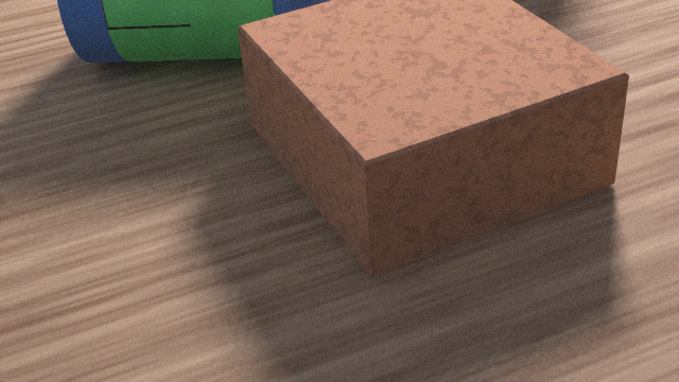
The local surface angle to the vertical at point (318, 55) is 90°.
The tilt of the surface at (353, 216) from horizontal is 90°.
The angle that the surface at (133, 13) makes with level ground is 87°.
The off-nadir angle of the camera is 53°.
